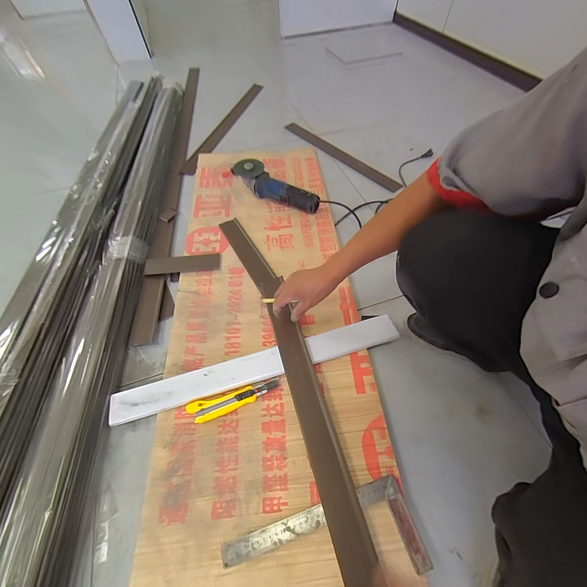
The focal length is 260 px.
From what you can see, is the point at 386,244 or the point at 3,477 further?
the point at 3,477

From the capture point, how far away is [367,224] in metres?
0.432

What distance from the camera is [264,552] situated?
42.1 cm

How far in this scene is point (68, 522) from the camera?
447 mm

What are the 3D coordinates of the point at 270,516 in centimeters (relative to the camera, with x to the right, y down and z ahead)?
(-3.9, 37.4, 44.4)

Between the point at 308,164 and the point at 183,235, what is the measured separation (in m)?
0.559

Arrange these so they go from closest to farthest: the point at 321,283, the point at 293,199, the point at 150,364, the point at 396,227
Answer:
the point at 396,227 → the point at 321,283 → the point at 150,364 → the point at 293,199

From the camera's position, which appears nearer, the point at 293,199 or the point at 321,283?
the point at 321,283

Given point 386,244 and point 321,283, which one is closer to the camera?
point 386,244

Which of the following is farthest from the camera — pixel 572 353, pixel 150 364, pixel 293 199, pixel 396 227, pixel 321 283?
pixel 293 199

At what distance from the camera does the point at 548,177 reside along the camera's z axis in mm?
207

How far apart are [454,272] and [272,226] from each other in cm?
63.1

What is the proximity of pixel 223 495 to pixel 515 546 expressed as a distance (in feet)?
1.397

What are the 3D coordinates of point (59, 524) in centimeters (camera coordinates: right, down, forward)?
(-39.0, 38.5, 44.1)

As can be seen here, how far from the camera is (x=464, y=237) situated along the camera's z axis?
275 millimetres

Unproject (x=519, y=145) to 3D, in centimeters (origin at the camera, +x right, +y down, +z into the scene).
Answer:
(19.9, -13.0, 23.3)

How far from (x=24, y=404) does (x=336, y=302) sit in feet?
2.301

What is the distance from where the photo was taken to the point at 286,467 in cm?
48.4

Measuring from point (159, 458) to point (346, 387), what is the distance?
38.3 cm

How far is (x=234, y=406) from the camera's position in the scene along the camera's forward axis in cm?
53.1

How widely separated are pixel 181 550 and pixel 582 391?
0.568m

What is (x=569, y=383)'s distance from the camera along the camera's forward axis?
0.664 feet

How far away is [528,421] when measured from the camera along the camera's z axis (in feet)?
1.688
